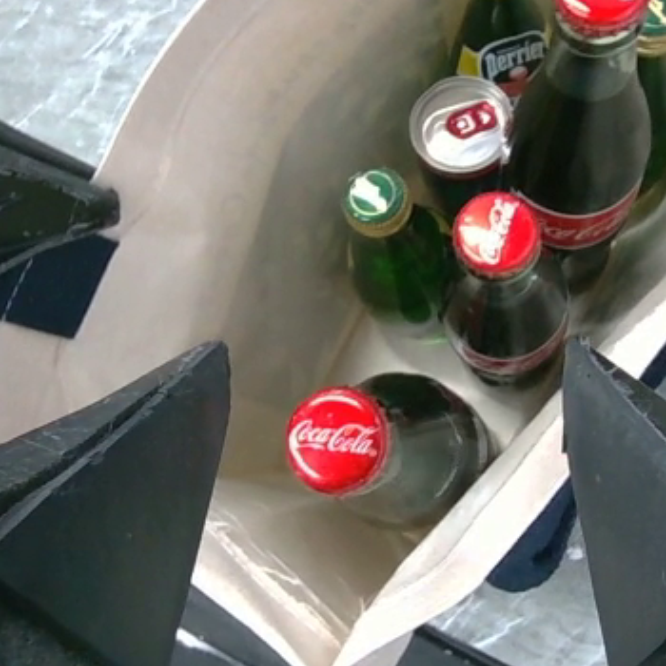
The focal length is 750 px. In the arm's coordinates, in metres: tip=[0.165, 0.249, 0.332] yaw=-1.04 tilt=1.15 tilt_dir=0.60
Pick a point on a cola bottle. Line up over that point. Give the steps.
Cola bottle: at (579, 147)
Where the gripper would land: (466, 418)
Gap right in the picture ≈ 0.045 m
Gap up in the picture ≈ 0.095 m
Picture right, in the arm's axes = (cos(yaw), sin(yaw)) = (cos(-1.04), sin(-1.04)) = (0.506, -0.862)
Picture up, in the arm's axes = (-sin(yaw), cos(yaw)) = (0.862, 0.506)
Move = gap right × picture right + gap up × picture up = 0.045 × (0.506, -0.862) + 0.095 × (0.862, 0.506) = (0.105, 0.009) m
Target = tip + move = (0.165, 0.249) + (0.105, 0.009) = (0.270, 0.258) m
Distance to move = √(0.105² + 0.009²) = 0.105 m
Lined up already (within 0.02 m)? 0.105 ≥ 0.02, so no
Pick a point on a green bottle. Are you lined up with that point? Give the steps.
Green bottle: at (400, 257)
Where the gripper would land: (466, 418)
Gap right in the picture ≈ -0.035 m
Gap up in the picture ≈ 0.077 m
Picture right, in the arm's axes = (cos(yaw), sin(yaw)) = (cos(-1.04), sin(-1.04)) = (0.506, -0.862)
Picture up, in the arm's axes = (-sin(yaw), cos(yaw)) = (0.862, 0.506)
Move = gap right × picture right + gap up × picture up = -0.035 × (0.506, -0.862) + 0.077 × (0.862, 0.506) = (0.049, 0.069) m
Target = tip + move = (0.165, 0.249) + (0.049, 0.069) = (0.214, 0.318) m
Distance to move = √(0.049² + 0.069²) = 0.085 m
Lined up (within 0.02 m)? 0.085 ≥ 0.02, so no
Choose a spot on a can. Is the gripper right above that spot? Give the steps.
Can: at (461, 122)
Where the gripper would land: (466, 418)
Gap right in the picture ≈ -0.006 m
Gap up in the picture ≈ 0.146 m
Picture right, in the arm's axes = (cos(yaw), sin(yaw)) = (cos(-1.04), sin(-1.04)) = (0.506, -0.862)
Picture up, in the arm's axes = (-sin(yaw), cos(yaw)) = (0.862, 0.506)
Move = gap right × picture right + gap up × picture up = -0.006 × (0.506, -0.862) + 0.146 × (0.862, 0.506) = (0.123, 0.079) m
Target = tip + move = (0.165, 0.249) + (0.123, 0.079) = (0.288, 0.328) m
Distance to move = √(0.123² + 0.079²) = 0.146 m
Lined up (within 0.02 m)? 0.146 ≥ 0.02, so no
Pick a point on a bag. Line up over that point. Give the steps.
Bag: at (282, 90)
Where the gripper would land: (466, 418)
Gap right in the picture ≈ -0.077 m
Gap up in the picture ≈ 0.139 m
Picture right, in the arm's axes = (cos(yaw), sin(yaw)) = (cos(-1.04), sin(-1.04)) = (0.506, -0.862)
Picture up, in the arm's axes = (-sin(yaw), cos(yaw)) = (0.862, 0.506)
Move = gap right × picture right + gap up × picture up = -0.077 × (0.506, -0.862) + 0.139 × (0.862, 0.506) = (0.081, 0.137) m
Target = tip + move = (0.165, 0.249) + (0.081, 0.137) = (0.246, 0.386) m
Distance to move = √(0.081² + 0.137²) = 0.159 m
Lined up already (within 0.02 m)? 0.159 ≥ 0.02, so no
